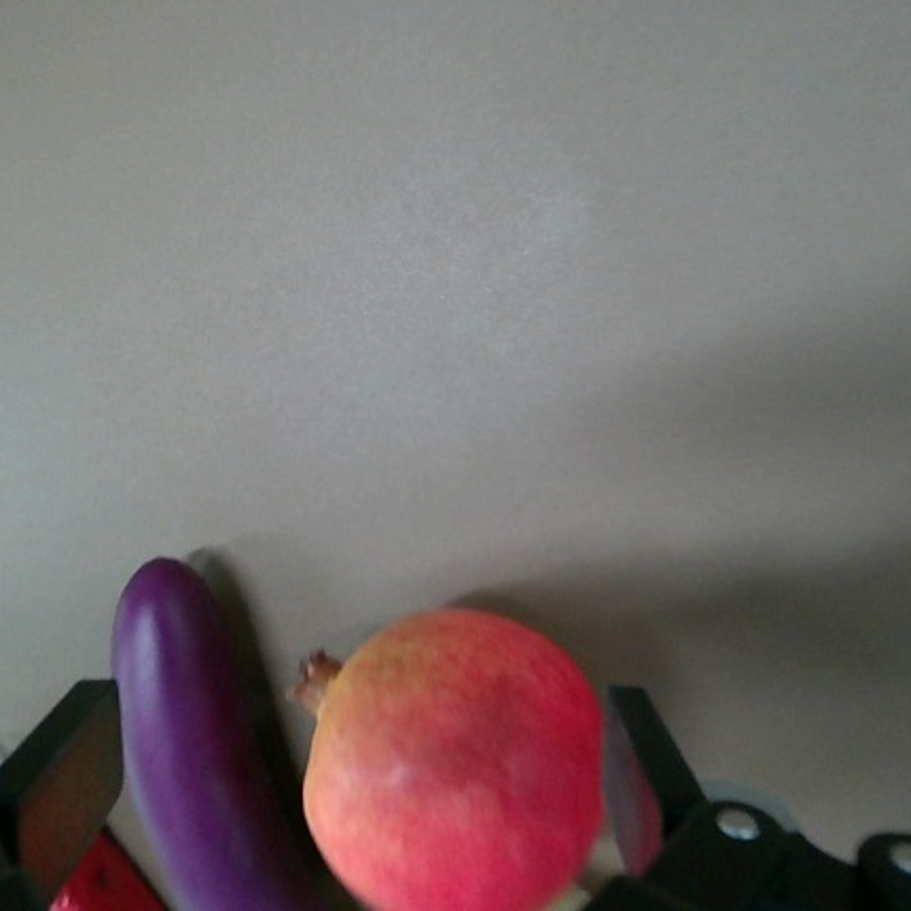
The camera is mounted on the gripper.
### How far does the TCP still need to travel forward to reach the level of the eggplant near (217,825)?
Around 5.8 cm to go.

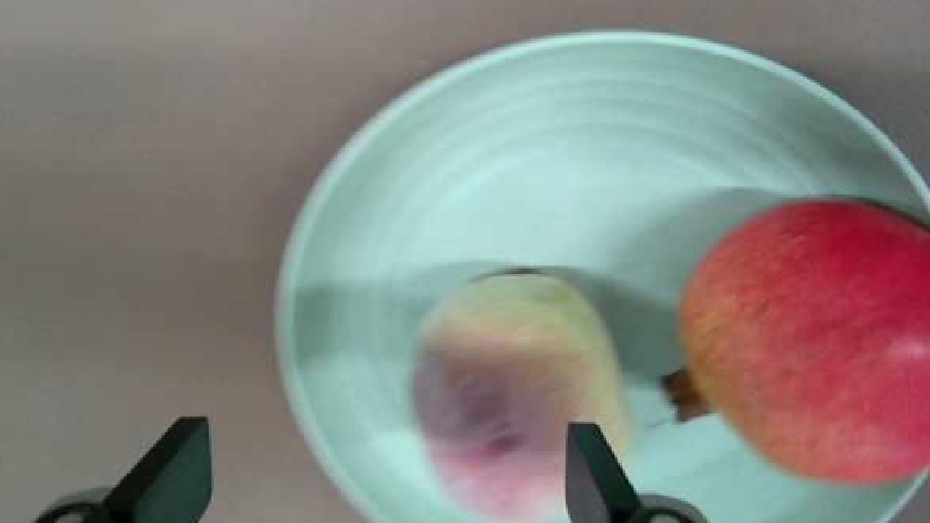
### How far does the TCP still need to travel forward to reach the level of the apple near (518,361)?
Around 1.9 cm to go.

